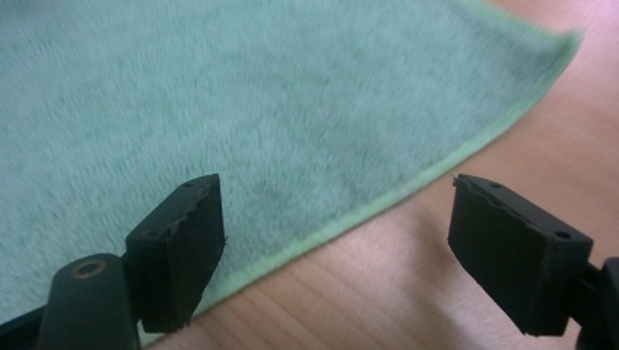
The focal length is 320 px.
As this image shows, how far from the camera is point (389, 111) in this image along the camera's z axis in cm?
13.2

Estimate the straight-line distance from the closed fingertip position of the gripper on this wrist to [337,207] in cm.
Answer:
0.8

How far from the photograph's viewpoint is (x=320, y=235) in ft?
0.371

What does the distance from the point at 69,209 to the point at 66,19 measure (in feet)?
0.368

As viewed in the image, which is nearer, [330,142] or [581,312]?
[581,312]

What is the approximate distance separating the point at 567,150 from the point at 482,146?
3.3 centimetres

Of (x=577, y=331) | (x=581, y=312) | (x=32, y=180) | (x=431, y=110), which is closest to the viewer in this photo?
(x=581, y=312)

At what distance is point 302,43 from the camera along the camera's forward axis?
0.483 ft

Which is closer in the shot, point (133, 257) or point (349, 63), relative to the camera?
point (133, 257)

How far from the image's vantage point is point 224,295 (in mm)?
106

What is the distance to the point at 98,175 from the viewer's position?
106 mm

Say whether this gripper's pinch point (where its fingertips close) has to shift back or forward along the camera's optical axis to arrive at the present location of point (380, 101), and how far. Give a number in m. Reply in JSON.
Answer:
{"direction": "forward", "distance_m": 0.022}

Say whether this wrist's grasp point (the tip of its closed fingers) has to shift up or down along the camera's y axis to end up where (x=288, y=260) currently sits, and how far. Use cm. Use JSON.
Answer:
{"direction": "down", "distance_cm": 2.3}

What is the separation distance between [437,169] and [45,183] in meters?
0.138

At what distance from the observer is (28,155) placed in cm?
11.3

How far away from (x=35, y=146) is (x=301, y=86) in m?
0.103

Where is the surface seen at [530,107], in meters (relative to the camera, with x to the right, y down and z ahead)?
(0.093, -0.028, 0.132)

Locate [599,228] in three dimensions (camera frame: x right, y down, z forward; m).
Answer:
(0.103, 0.019, 0.112)

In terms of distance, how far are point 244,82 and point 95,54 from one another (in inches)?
2.87

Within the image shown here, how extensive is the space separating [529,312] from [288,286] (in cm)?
6.8

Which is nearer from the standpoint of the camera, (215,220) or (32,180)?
(215,220)

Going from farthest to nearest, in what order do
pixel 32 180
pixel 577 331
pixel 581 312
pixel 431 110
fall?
1. pixel 431 110
2. pixel 32 180
3. pixel 577 331
4. pixel 581 312

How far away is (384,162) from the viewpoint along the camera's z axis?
4.86 inches

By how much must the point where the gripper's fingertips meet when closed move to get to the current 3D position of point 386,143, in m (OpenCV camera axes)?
(0.022, -0.019, 0.014)

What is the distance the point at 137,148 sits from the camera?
0.113 metres

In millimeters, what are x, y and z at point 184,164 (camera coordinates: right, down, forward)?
(-43, -4, 109)

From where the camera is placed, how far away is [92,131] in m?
0.118
